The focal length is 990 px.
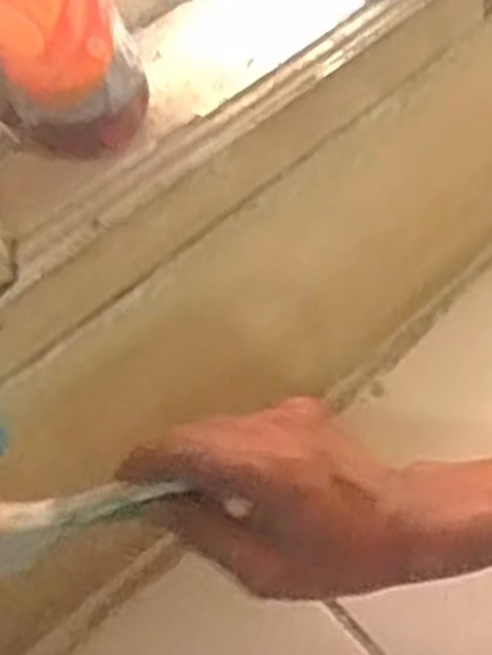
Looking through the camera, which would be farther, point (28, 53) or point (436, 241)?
point (436, 241)

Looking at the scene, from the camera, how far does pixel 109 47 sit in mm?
416

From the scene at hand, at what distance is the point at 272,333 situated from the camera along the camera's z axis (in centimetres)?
59.5

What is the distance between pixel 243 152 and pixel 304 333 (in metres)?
0.18

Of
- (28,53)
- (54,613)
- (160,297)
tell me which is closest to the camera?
(28,53)

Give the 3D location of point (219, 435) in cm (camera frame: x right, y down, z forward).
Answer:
(-1.0, 4.5, 43.7)

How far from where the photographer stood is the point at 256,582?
447mm

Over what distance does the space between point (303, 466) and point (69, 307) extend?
0.13 m

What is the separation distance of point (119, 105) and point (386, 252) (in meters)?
0.26

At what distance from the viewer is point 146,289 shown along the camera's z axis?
1.624ft

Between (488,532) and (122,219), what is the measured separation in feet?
0.70

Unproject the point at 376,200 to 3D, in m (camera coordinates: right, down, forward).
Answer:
(0.079, -0.077, 0.593)

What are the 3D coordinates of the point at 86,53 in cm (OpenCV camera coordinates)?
(-6.6, -11.4, 41.2)

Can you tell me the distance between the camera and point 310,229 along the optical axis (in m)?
0.56

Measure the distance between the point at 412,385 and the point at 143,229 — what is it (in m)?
0.28

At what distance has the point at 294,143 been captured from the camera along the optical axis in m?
0.49

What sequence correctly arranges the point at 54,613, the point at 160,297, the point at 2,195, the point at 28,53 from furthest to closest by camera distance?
the point at 54,613
the point at 160,297
the point at 2,195
the point at 28,53

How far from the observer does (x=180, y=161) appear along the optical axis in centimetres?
46.2

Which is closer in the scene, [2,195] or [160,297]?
[2,195]

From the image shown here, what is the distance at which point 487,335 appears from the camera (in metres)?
0.68

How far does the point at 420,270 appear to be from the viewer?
0.69m

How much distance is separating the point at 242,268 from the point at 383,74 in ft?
0.42

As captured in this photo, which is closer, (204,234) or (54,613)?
(204,234)
